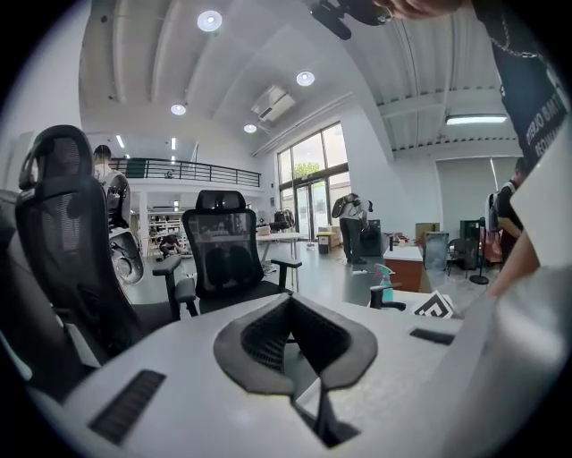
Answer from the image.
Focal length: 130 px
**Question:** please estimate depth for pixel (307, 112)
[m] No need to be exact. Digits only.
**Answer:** 4.0

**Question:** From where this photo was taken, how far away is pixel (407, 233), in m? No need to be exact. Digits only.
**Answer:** 2.9

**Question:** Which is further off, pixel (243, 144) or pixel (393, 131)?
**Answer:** pixel (243, 144)

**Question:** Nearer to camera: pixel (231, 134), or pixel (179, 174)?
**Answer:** pixel (179, 174)

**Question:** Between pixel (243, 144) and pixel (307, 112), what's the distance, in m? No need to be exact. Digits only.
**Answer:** 3.6

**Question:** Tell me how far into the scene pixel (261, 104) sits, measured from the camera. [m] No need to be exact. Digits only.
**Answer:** 3.8

